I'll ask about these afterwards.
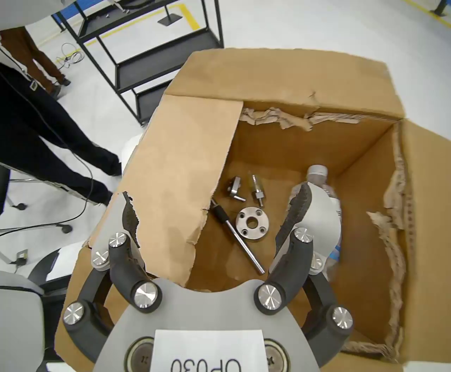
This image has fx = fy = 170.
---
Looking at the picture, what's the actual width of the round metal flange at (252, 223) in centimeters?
6.0
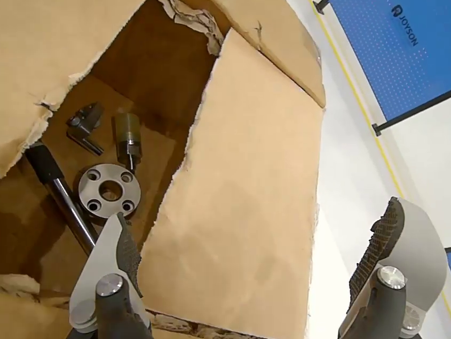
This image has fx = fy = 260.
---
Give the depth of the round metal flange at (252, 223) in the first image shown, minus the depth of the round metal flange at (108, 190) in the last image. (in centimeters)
5.2
